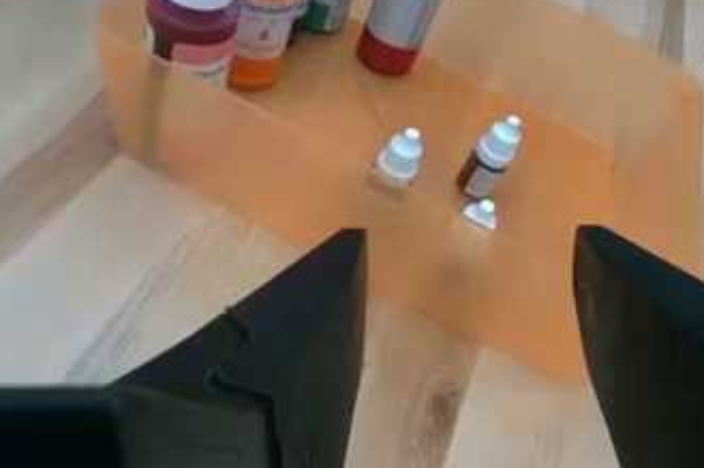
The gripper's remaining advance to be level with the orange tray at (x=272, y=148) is 15 cm.
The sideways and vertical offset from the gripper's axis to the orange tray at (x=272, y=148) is 6 cm left and 4 cm down.
